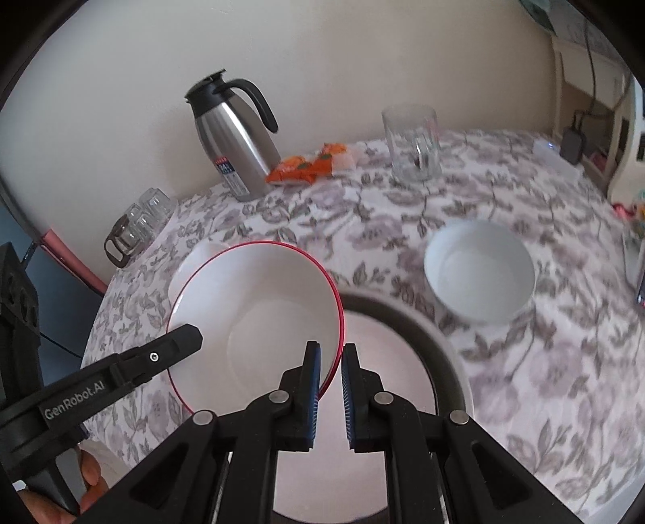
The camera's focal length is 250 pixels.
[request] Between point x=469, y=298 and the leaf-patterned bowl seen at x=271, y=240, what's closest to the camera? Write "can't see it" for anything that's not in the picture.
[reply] can't see it
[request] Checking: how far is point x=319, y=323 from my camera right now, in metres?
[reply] 0.156 meters from the camera.
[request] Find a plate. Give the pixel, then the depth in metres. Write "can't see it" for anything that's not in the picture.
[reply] x=423, y=327, 0.175 meters
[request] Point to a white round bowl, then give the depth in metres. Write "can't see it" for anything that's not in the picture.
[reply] x=479, y=270, 0.220 meters
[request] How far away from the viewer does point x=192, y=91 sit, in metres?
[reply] It's roughly 0.285 meters from the lens.
